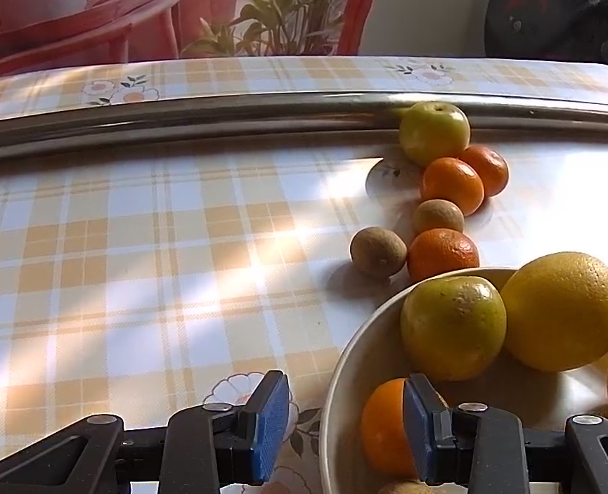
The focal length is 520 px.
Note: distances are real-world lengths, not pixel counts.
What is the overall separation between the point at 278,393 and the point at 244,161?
226 mm

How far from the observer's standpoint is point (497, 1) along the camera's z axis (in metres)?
1.31

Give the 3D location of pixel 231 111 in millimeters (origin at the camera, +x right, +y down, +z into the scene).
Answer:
(-48, -88, 334)

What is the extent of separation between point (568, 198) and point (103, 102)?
14.08 inches

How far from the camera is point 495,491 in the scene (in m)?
0.07

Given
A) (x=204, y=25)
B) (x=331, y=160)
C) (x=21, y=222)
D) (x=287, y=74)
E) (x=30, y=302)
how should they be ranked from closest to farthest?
1. (x=30, y=302)
2. (x=21, y=222)
3. (x=331, y=160)
4. (x=287, y=74)
5. (x=204, y=25)

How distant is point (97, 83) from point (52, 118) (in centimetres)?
10.5

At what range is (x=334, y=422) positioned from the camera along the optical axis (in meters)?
0.19

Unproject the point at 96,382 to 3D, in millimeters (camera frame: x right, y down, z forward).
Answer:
(-92, 58, 213)

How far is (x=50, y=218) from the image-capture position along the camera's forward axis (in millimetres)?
281

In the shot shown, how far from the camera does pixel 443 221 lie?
28.2 cm

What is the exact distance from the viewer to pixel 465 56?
5.088 ft

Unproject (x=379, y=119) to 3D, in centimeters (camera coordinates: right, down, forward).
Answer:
(5.3, -9.0, 36.2)

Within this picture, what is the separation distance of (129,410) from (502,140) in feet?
1.09

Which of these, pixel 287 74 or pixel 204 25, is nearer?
pixel 287 74

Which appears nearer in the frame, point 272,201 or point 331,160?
point 272,201

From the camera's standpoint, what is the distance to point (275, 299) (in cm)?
25.8

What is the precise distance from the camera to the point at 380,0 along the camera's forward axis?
1.38m

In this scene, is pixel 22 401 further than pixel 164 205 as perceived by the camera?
No

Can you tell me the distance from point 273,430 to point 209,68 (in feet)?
1.24

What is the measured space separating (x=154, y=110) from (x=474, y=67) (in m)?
0.34

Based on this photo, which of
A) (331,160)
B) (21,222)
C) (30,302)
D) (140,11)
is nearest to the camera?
(30,302)

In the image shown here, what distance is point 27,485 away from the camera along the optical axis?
0.219 ft
